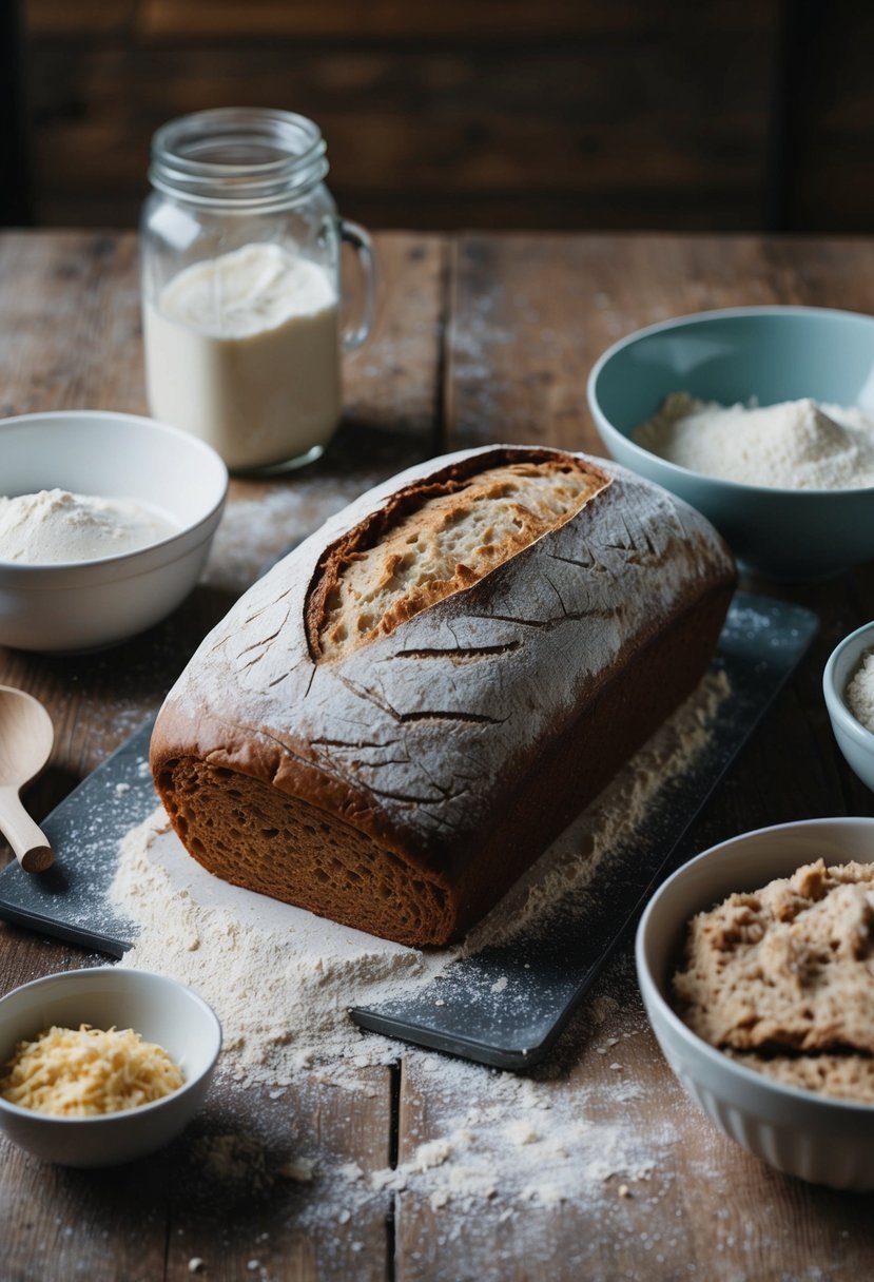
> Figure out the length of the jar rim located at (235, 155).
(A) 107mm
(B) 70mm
(B)
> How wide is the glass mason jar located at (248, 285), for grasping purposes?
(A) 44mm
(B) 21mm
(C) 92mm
(C)
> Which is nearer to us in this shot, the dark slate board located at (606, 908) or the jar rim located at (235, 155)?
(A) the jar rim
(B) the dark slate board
(B)
